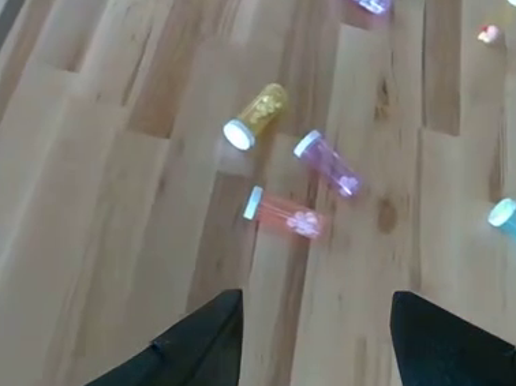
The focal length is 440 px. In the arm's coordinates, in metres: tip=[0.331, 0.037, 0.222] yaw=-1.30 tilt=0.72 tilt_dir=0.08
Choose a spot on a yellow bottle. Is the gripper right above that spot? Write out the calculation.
Yellow bottle: at (254, 116)
Going straight down, the gripper lands at: (247, 371)
Gap right in the picture ≈ -0.001 m
Gap up in the picture ≈ 0.212 m
Picture right, in the arm's axes = (cos(yaw), sin(yaw)) = (cos(-1.30), sin(-1.30)) = (0.267, -0.964)
Picture up, in the arm's axes = (-sin(yaw), cos(yaw)) = (0.964, 0.267)
Move = gap right * picture right + gap up * picture up = -0.001 * (0.267, -0.964) + 0.212 * (0.964, 0.267) = (0.204, 0.058) m
New position = tip + move = (0.331, 0.037) + (0.204, 0.058) = (0.535, 0.095) m
Distance to move = sqrt(0.204^2 + 0.058^2) = 0.212 m
Lined up (within 0.02 m)? 0.212 >= 0.02, so no
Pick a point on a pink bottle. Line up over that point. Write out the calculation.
Pink bottle: at (326, 164)
Going straight down, the gripper lands at: (247, 371)
Gap right in the picture ≈ 0.064 m
Gap up in the picture ≈ 0.174 m
Picture right, in the arm's axes = (cos(yaw), sin(yaw)) = (cos(-1.30), sin(-1.30)) = (0.267, -0.964)
Picture up, in the arm's axes = (-sin(yaw), cos(yaw)) = (0.964, 0.267)
Move = gap right * picture right + gap up * picture up = 0.064 * (0.267, -0.964) + 0.174 * (0.964, 0.267) = (0.185, -0.015) m
New position = tip + move = (0.331, 0.037) + (0.185, -0.015) = (0.516, 0.022) m
Distance to move = sqrt(0.185^2 + (-0.015)^2) = 0.186 m
Already lined up (within 0.02 m)? 0.186 >= 0.02, so no
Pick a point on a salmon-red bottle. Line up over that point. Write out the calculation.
Salmon-red bottle: at (283, 214)
Going straight down, the gripper lands at: (247, 371)
Gap right in the picture ≈ 0.025 m
Gap up in the picture ≈ 0.125 m
Picture right, in the arm's axes = (cos(yaw), sin(yaw)) = (cos(-1.30), sin(-1.30)) = (0.267, -0.964)
Picture up, in the arm's axes = (-sin(yaw), cos(yaw)) = (0.964, 0.267)
Move = gap right * picture right + gap up * picture up = 0.025 * (0.267, -0.964) + 0.125 * (0.964, 0.267) = (0.127, 0.009) m
New position = tip + move = (0.331, 0.037) + (0.127, 0.009) = (0.458, 0.046) m
Distance to move = sqrt(0.127^2 + 0.009^2) = 0.127 m
Already lined up (within 0.02 m)? 0.127 >= 0.02, so no
